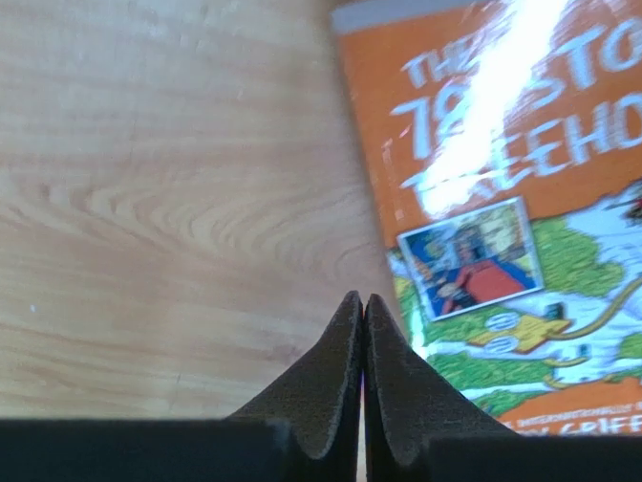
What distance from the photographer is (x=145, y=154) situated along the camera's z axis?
19.6cm

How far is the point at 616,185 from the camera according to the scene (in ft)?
0.572

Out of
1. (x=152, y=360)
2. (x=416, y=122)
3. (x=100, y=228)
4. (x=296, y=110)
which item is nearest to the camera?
(x=416, y=122)

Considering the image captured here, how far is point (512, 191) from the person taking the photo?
0.178 meters

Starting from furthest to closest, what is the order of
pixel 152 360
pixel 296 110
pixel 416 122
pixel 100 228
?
pixel 152 360 > pixel 100 228 > pixel 296 110 > pixel 416 122

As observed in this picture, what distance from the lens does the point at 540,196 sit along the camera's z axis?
0.586 feet

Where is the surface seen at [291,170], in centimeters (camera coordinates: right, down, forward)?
(-0.9, -2.3, 20.2)

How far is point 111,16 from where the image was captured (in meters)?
0.172

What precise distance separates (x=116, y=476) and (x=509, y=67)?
0.493 ft

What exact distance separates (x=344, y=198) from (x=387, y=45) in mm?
63

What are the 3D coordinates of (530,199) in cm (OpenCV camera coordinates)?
(6.2, -1.2, 17.9)

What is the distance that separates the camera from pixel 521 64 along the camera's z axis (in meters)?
0.157

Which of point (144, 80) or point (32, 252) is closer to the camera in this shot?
point (144, 80)

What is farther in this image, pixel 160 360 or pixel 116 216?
pixel 160 360

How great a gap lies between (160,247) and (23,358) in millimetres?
75

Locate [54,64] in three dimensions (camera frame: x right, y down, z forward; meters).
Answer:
(-0.075, -0.050, 0.179)

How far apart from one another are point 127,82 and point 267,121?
0.042m

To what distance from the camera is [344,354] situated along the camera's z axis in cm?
10.3

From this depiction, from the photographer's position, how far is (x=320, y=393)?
8.8 cm

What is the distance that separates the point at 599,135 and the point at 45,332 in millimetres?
201

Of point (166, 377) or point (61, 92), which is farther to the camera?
point (166, 377)

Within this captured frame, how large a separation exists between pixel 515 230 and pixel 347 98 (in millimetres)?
65

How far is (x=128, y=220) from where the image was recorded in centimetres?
21.0
